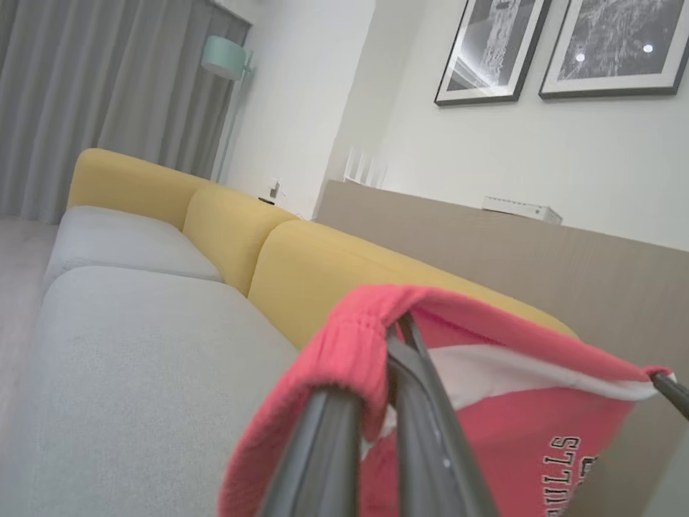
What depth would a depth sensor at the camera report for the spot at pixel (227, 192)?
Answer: 206cm
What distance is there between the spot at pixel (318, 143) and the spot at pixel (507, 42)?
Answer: 96cm
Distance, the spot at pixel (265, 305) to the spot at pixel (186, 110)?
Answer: 247cm
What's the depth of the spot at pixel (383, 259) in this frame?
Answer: 95cm
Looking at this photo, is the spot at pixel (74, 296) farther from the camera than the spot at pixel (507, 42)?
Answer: no
